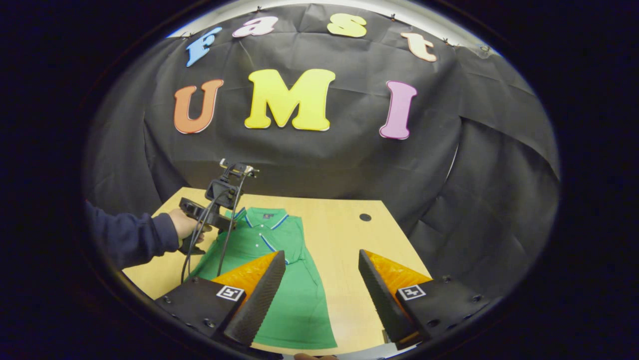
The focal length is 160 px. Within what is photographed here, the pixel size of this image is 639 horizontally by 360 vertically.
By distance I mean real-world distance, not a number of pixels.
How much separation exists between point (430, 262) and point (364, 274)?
987mm

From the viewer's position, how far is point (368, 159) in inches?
26.91

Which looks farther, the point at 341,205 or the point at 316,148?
the point at 341,205

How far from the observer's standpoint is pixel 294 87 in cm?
52.5

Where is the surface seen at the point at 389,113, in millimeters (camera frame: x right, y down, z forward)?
(294, -346, 578)

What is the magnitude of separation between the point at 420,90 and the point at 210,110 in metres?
0.988

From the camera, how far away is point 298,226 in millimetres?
580

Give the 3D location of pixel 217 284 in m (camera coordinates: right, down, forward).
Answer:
(-0.066, 0.072, 0.066)

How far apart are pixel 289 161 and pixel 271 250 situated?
413 millimetres

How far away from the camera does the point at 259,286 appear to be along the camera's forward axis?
80 mm

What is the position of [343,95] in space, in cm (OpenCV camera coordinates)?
(9.3, -40.8, 54.8)

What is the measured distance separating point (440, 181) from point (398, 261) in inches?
23.18

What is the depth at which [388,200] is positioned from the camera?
2.652 ft

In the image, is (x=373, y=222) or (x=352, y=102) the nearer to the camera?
(x=352, y=102)

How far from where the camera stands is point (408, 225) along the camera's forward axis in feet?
2.917

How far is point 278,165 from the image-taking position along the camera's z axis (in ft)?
2.215

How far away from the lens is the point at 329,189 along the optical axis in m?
0.764

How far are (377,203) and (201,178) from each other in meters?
0.945

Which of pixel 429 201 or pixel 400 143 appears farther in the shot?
pixel 429 201

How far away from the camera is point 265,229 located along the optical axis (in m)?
0.534

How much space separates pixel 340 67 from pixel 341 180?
0.584 meters
